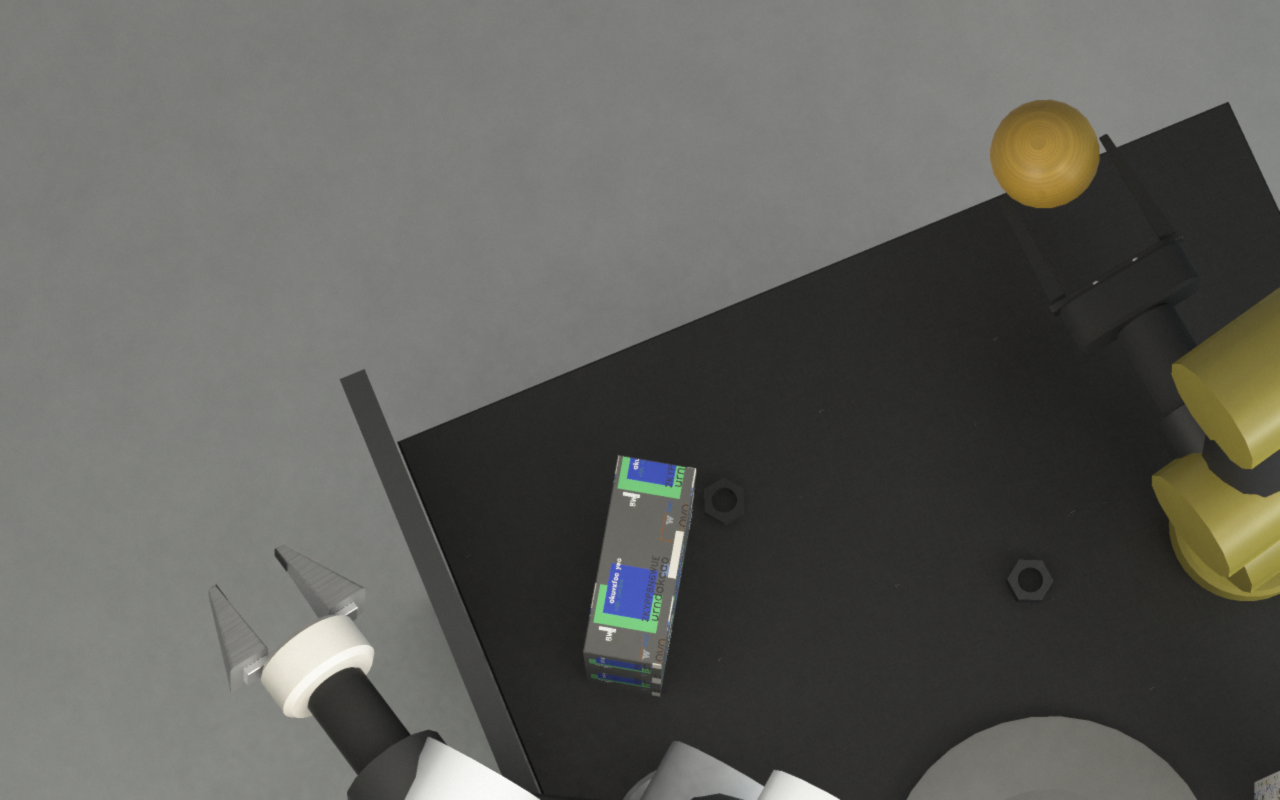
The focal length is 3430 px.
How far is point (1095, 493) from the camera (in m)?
2.774
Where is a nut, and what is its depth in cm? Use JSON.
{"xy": [1039, 571], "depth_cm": 274.5}
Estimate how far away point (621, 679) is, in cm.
266.9
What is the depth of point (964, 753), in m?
2.717
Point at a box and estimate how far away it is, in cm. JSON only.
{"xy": [639, 575], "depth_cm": 254.2}
